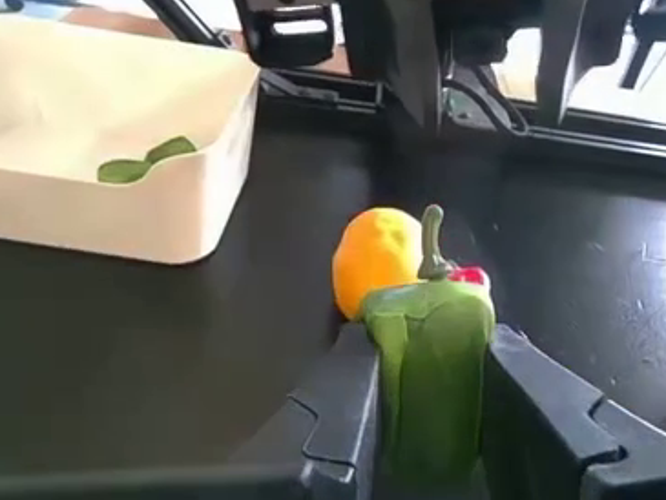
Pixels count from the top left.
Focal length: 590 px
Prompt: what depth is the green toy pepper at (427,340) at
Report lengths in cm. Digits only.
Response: 9.6

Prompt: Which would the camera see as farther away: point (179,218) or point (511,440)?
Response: point (179,218)

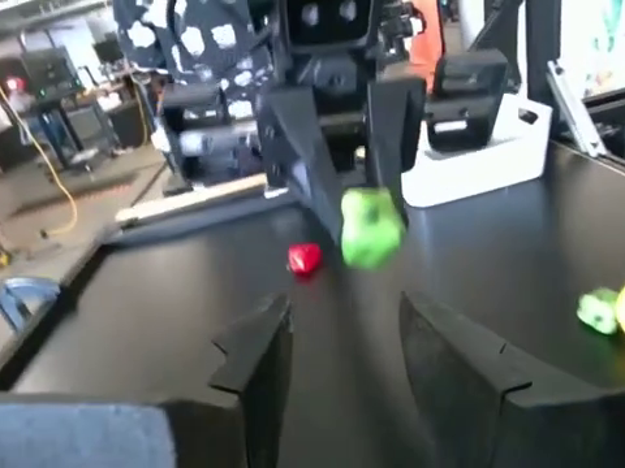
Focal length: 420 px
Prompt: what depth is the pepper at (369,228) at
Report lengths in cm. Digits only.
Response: 15.5

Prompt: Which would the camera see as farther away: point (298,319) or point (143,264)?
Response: point (143,264)

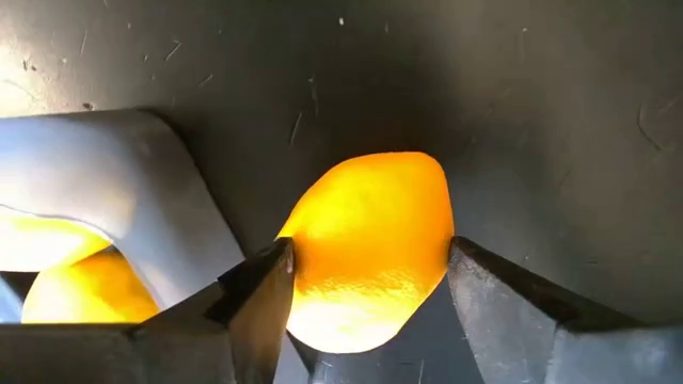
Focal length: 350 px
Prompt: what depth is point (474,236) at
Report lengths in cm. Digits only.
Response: 13.0

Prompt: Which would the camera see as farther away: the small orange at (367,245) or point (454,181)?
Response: point (454,181)

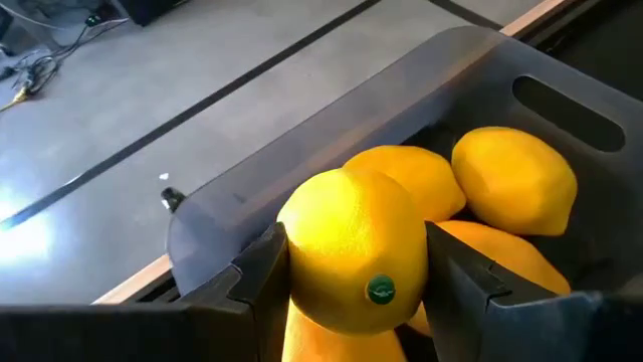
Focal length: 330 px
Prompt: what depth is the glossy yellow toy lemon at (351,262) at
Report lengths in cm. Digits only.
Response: 8.2

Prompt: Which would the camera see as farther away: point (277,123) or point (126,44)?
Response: point (126,44)

